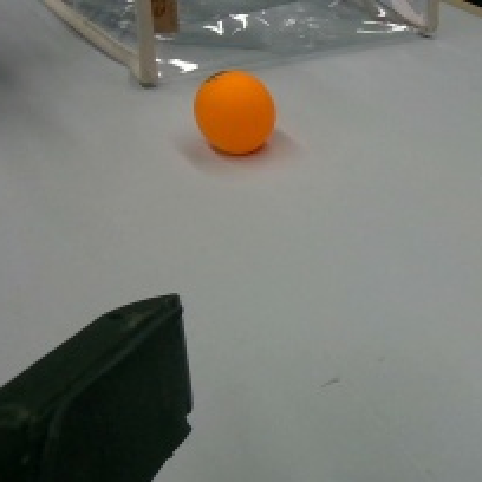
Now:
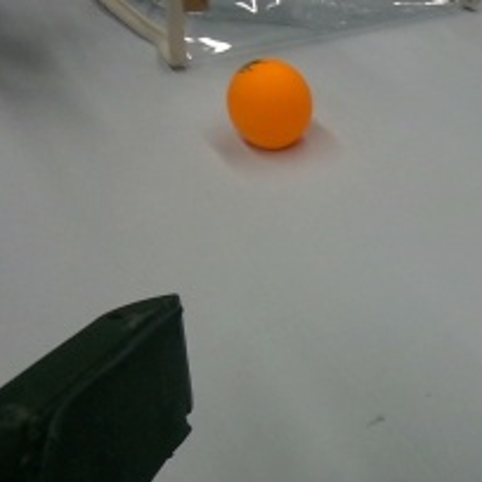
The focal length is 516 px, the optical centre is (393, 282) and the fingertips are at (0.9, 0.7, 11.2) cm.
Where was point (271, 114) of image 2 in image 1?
[236, 121]
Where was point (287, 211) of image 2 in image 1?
[251, 208]
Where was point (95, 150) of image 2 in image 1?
[67, 157]
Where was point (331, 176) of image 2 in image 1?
[294, 177]
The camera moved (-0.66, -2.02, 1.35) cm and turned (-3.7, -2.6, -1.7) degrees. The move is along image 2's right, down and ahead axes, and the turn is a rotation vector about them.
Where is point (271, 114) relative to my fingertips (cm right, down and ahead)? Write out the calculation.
Match in image 1: (236, 121)
Lens distortion: small
Corrected for the turn = (236, 121) rotated by (3.7, 2.6, 1.7) degrees = (263, 82)
Parallax in y = 82 − 114 = -32 px
Pixels from centre = 82 − 282 = -200 px
Depth = (focal length × move down − pixels from centre × move ahead) ÷ parallax = (516 × (-2.02) − (-200) × 1.35) ÷ (-32) = (-1042.32 − (-270)) ÷ (-32) = -772.32 ÷ (-32) = 24.1 cm
Right of the camera = (x − centre x) × depth ÷ focal length = (271 − 393) × 24.1 ÷ 516 = -5.7 cm
Down from the camera = (y − centre y) × depth ÷ focal length = (114 − 282) × 24.1 ÷ 516 = -7.8 cm
Offset = (right, down, depth) − fingertips = (-5.7, -7.8, 24.1) − (0.9, 0.7, 11.2) = (-6.6, -8.5, 12.9) cm
Between the fingers? no
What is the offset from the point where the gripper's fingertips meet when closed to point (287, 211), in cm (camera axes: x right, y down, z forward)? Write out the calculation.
Match in image 1: (251, 208)
Lens distortion: small
Corrected for the turn = (251, 208) rotated by (3.7, 2.6, 1.7) degrees = (277, 171)
Parallax in y = 171 − 211 = -40 px
Pixels from centre = 171 − 282 = -111 px
Depth = (focal length × move down − pixels from centre × move ahead) ÷ parallax = (516 × (-2.02) − (-111) × 1.35) ÷ (-40) = (-1042.32 − (-149.85)) ÷ (-40) = -892.47 ÷ (-40) = 22.3 cm
Right of the camera = (x − centre x) × depth ÷ focal length = (287 − 393) × 22.3 ÷ 516 = -4.6 cm
Down from the camera = (y − centre y) × depth ÷ focal length = (211 − 282) × 22.3 ÷ 516 = -3.1 cm
Offset = (right, down, depth) − fingertips = (-4.6, -3.1, 22.3) − (0.9, 0.7, 11.2) = (-5.5, -3.8, 11.1) cm
Between the fingers? no
